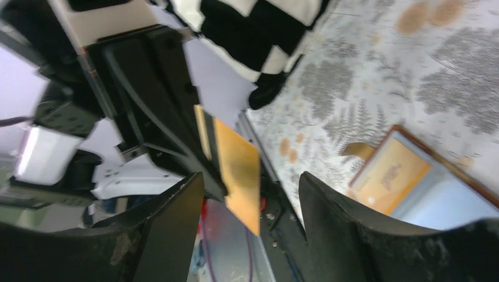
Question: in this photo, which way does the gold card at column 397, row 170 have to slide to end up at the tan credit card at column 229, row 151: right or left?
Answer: left

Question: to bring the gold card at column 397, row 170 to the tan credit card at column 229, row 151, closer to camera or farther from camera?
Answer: closer

